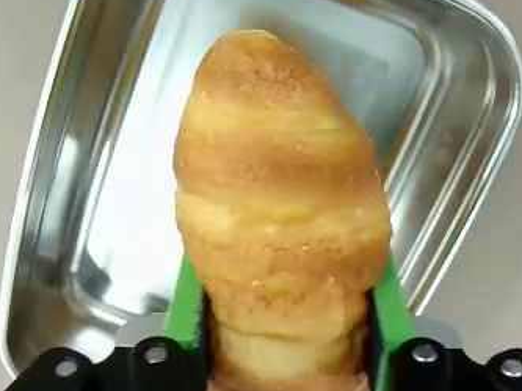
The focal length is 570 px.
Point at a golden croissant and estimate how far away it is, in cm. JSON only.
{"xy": [281, 206], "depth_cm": 11.3}
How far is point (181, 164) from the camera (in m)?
0.121
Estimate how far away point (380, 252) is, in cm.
12.3
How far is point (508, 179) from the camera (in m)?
0.216
